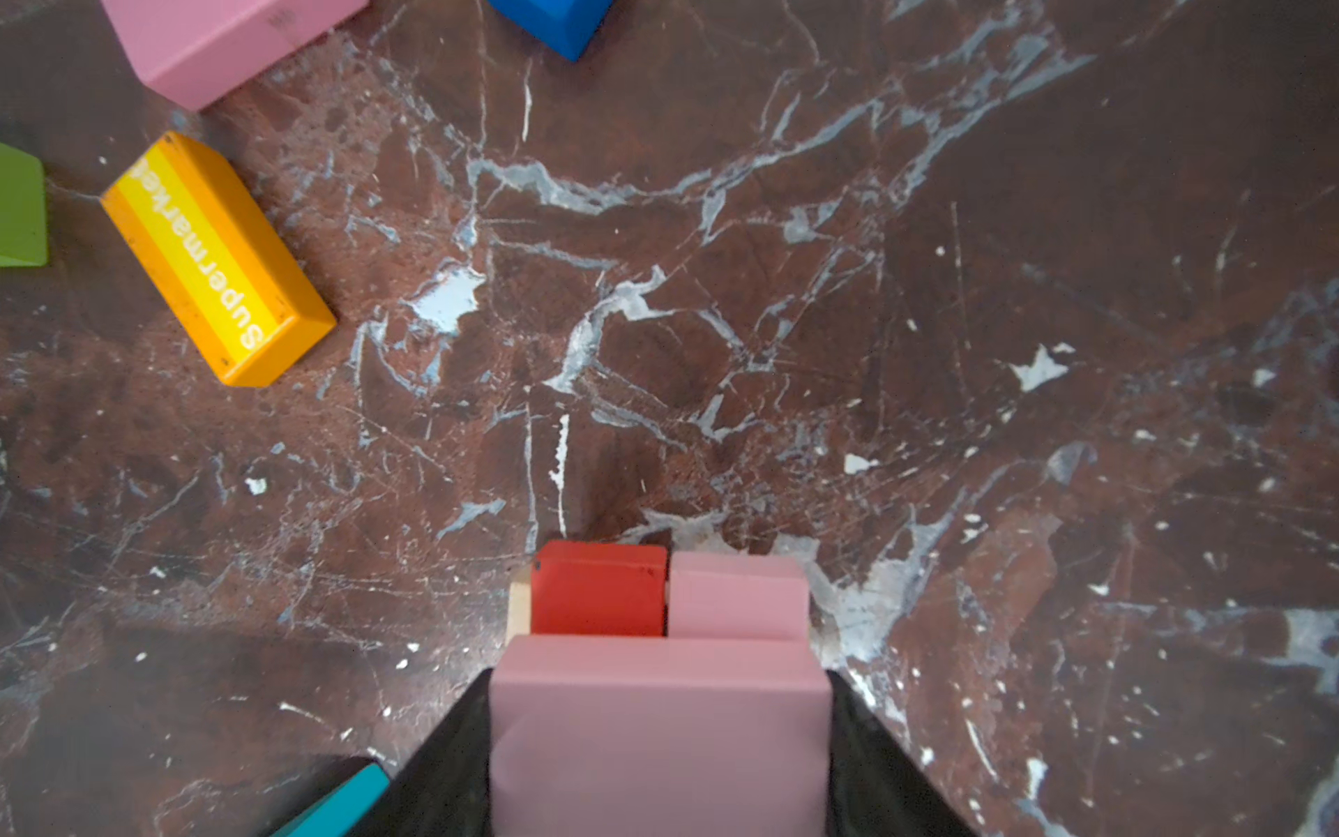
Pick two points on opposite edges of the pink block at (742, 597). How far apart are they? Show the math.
True span ≈ 3.0 cm
Edge pixels: (667, 593), (808, 602)
Span in the image = √((808 − 667)² + (602 − 593)²) = 141 px
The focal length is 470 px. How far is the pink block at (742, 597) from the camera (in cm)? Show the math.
Distance = focal length × true span ÷ span in the image = 470 × 3.0 ÷ 141 = 10.0 cm
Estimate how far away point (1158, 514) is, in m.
0.119
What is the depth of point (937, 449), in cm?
12.3
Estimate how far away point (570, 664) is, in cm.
8.5
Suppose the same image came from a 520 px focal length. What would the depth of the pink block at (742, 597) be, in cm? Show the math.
Distance = focal length × true span ÷ span in the image = 520 × 3.0 ÷ 141 = 11.1 cm
